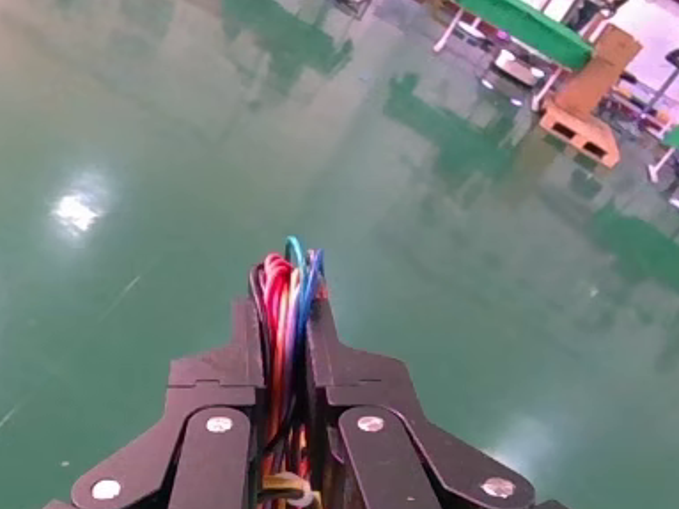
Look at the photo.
Camera-to-point at x=491, y=378 range?
a: 3.7 m b: 2.6 m
b
I'm wondering how far the point at x=266, y=0 is from the point at x=80, y=43.
a: 2.0 m b: 3.0 m
a
Does the point at x=266, y=0 fall at a range of less than 7 m from the camera?
a: No b: Yes
b
checking depth order, the point at x=596, y=22 or the point at x=25, y=50 nearer the camera?
a: the point at x=25, y=50 b: the point at x=596, y=22
a
